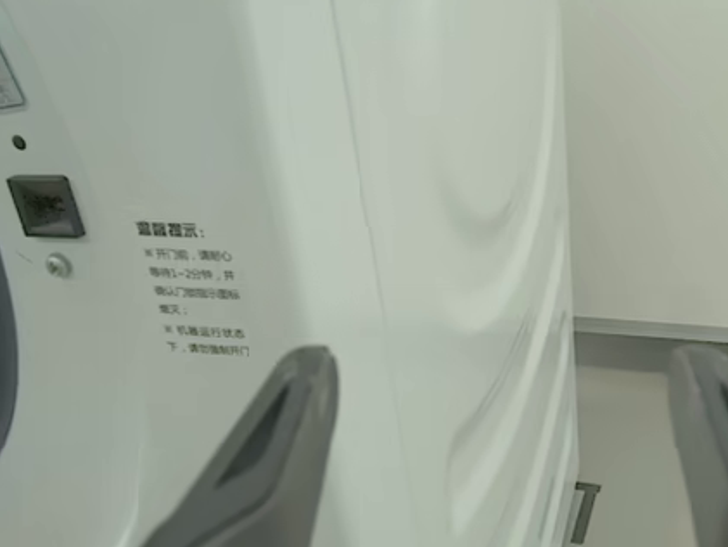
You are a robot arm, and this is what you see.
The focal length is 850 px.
Where along the depth axis is the point at (396, 475), counting from the camera? Tell me briefly.
0.334 meters, roughly.
What's the distance from my viewpoint to the point at (204, 357)? Tell me briefly.
Maybe 0.279 meters.
Tell me the depth offset from the point at (12, 456) to the point at (587, 70). Answer in a sentence.
The point at (587, 70) sits 0.455 meters further back.
From the viewpoint of this shot, is the point at (452, 57) under 0.2 meters away? (Y/N)
N
Distance of the point at (587, 70) relative to the point at (92, 291)? Tell me briefly.
Roughly 0.637 meters.
Work out how far the point at (76, 321) is from the camera's viewpoint. Answer in a sentence.
The depth is 0.318 meters.
